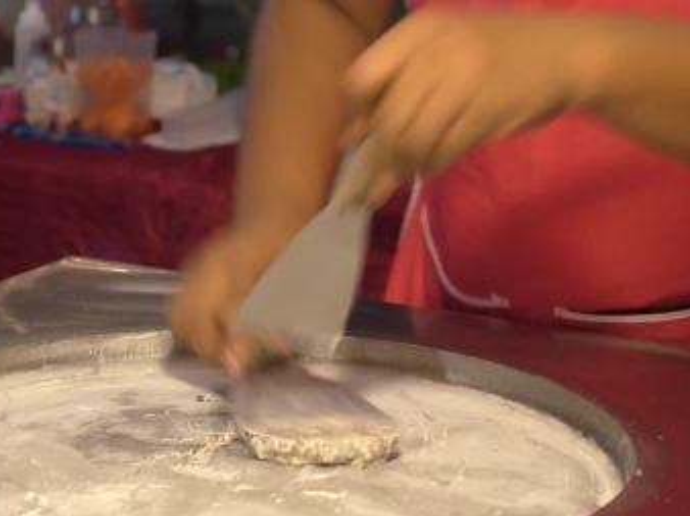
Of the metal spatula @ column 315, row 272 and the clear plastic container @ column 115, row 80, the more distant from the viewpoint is the clear plastic container.
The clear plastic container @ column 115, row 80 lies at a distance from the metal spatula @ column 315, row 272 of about 1.36 m.
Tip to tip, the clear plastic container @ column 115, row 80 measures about 0.14 m.
